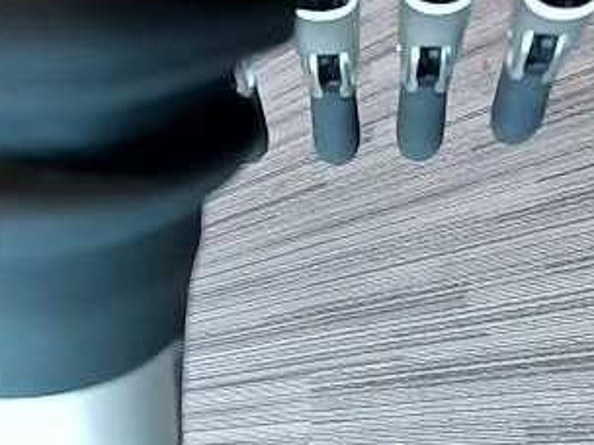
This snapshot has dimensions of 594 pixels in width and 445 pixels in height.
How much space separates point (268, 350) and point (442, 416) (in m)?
0.28

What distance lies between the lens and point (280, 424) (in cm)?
81.1

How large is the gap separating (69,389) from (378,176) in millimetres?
786

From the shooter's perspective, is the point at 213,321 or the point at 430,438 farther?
the point at 213,321

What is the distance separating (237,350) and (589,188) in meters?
0.52

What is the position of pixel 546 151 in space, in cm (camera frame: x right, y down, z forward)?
(28.0, -7.8, 69.1)

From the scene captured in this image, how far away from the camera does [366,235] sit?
813 millimetres

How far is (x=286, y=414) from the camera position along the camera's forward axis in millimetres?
810

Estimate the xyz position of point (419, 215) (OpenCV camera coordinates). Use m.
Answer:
(0.156, -0.007, 0.770)

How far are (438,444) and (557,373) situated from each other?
0.15m

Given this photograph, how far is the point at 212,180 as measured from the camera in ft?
0.19

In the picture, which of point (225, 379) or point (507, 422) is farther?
point (225, 379)

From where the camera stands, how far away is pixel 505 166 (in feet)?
2.35

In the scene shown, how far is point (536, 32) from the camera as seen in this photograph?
0.13 meters

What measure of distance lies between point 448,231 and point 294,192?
0.861 ft

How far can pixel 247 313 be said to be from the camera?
0.90 m

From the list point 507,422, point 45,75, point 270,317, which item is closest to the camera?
point 45,75

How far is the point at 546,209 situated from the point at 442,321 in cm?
16.9

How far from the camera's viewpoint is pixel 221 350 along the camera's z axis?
36.05 inches

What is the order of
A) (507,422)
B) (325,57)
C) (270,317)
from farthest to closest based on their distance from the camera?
(270,317) → (507,422) → (325,57)

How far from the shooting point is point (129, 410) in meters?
0.06

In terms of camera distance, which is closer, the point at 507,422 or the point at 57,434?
the point at 57,434

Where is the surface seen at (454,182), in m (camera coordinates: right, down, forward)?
(0.195, -0.047, 0.752)
